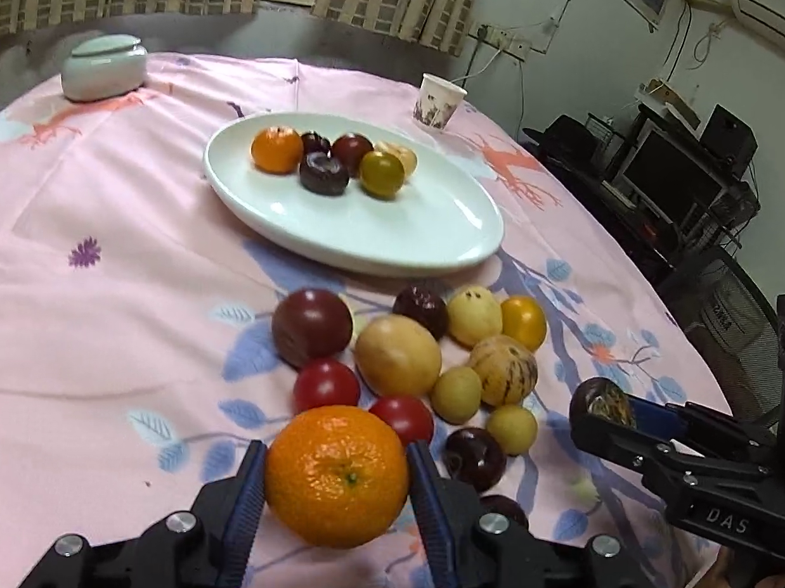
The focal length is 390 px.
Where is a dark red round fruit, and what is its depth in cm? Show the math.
Position in the image: (312, 327)
Opposite edges: (272, 340), (349, 309)
Size in the image = sqrt((349 - 272)^2 + (340 - 309)^2) = 83 px
Real size ≈ 4.0 cm
Distance = focal length * real size / size in the image = 390 * 4.0 / 83 = 18.8 cm
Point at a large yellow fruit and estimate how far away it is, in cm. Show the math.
Position in the image: (397, 355)
Opposite edges: (353, 353), (441, 358)
Size in the image = sqrt((441 - 353)^2 + (358 - 353)^2) = 88 px
Real size ≈ 4.4 cm
Distance = focal length * real size / size in the image = 390 * 4.4 / 88 = 19.5 cm
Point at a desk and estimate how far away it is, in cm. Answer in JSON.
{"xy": [20, 341], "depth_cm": 16.1}
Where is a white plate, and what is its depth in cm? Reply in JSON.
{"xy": [400, 232], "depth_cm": 29.5}
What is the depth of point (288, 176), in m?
0.309
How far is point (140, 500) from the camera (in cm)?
13.7
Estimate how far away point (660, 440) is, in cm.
12.3
